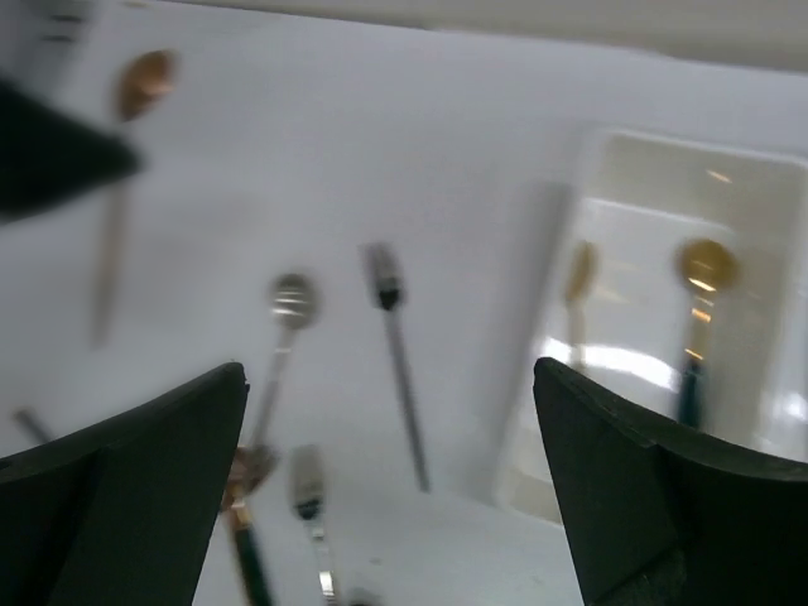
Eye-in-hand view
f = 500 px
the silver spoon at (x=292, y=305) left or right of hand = left
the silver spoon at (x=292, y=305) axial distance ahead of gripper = 0.206m
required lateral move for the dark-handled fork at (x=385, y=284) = left
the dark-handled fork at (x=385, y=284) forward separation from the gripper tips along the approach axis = 0.220m
